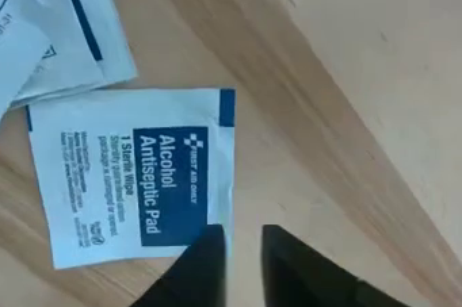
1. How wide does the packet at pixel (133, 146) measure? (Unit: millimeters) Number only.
51
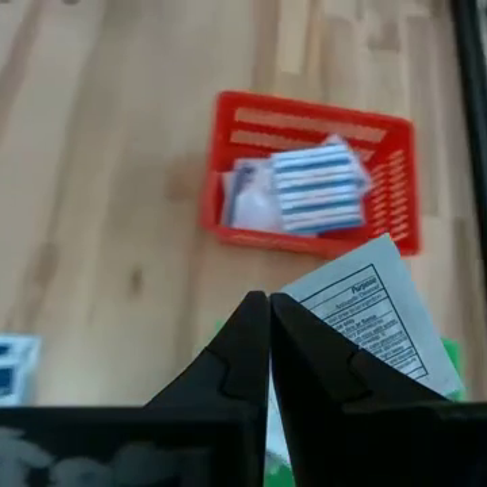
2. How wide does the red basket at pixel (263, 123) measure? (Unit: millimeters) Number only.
151
